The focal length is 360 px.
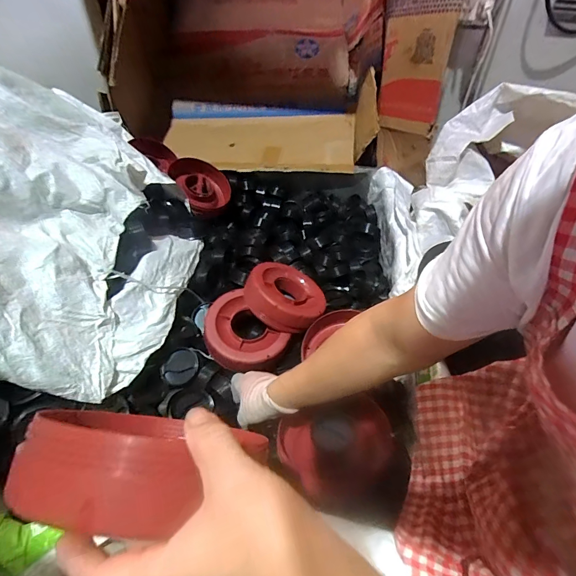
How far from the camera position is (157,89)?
1079 mm

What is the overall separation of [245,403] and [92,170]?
488 millimetres

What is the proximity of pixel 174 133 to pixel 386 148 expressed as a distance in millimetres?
572

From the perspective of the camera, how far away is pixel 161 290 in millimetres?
658

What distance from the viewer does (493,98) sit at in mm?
712

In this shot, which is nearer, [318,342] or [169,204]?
[318,342]

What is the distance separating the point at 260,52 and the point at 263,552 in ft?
4.230

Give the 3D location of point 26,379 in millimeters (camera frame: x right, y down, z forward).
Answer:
(-334, 117, 481)

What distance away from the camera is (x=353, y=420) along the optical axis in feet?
1.889

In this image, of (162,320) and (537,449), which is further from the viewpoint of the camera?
(162,320)

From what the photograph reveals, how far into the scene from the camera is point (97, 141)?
687 mm

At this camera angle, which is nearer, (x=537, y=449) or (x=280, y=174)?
(x=537, y=449)

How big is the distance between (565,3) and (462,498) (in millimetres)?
913

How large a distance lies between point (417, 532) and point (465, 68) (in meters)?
0.958

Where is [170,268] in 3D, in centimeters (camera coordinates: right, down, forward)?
(-22.1, -3.7, 69.2)

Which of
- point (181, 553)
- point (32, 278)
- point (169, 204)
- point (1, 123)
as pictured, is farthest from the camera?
point (169, 204)

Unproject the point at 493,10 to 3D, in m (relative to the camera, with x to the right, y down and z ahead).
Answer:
(0.427, -0.577, 0.722)

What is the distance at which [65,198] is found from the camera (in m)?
0.610

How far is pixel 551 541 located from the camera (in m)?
0.256

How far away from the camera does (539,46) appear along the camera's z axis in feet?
2.414

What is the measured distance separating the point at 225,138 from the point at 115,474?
999 mm

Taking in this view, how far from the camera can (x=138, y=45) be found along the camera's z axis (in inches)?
35.40

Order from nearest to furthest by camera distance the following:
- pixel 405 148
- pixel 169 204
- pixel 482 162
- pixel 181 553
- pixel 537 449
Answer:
pixel 181 553
pixel 537 449
pixel 482 162
pixel 169 204
pixel 405 148
